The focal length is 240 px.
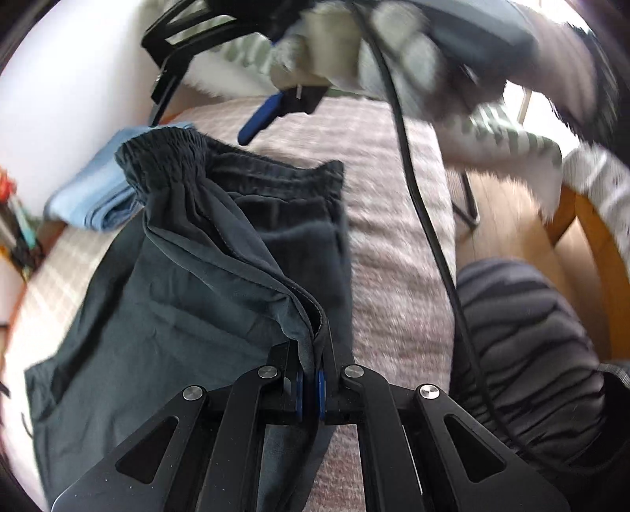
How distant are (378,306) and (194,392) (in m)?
0.12

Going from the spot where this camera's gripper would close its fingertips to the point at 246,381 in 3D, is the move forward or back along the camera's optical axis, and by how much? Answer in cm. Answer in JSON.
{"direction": "back", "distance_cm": 6.1}

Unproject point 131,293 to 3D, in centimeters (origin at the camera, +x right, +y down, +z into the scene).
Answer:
(-14.4, 2.7, 15.5)

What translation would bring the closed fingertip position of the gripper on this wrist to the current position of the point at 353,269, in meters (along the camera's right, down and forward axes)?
(0.031, -0.027, 0.041)

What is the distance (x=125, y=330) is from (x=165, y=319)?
41mm

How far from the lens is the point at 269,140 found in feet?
0.98

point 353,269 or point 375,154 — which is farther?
point 375,154

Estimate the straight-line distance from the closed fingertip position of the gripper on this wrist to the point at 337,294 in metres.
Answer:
0.03

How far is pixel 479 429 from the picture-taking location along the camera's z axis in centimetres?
4.2

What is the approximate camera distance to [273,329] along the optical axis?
13.0 centimetres

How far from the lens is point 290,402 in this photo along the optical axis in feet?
0.22

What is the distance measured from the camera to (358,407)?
64 millimetres

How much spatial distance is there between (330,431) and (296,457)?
0.02m

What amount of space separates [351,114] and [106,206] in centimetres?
38.3

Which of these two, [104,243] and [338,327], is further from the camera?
[104,243]

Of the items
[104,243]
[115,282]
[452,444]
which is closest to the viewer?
[452,444]

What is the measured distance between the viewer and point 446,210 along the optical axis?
0.675 feet

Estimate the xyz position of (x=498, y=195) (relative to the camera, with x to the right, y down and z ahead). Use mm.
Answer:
(894, -306, 876)

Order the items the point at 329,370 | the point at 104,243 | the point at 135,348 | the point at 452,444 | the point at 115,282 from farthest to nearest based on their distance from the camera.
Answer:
the point at 104,243
the point at 115,282
the point at 135,348
the point at 329,370
the point at 452,444

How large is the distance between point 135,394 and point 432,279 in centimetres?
22.5

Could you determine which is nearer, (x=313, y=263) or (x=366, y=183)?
(x=313, y=263)

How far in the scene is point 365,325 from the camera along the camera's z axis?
148mm

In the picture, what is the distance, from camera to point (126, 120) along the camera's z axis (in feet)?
1.31

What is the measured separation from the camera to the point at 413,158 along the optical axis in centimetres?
26.0

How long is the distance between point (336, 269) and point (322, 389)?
0.313ft

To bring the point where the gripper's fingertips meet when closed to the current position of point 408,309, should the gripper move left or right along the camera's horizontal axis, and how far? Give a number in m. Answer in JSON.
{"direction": "right", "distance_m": 0.065}

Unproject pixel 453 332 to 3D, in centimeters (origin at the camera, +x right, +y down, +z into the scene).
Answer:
(9.5, 4.9, 13.8)
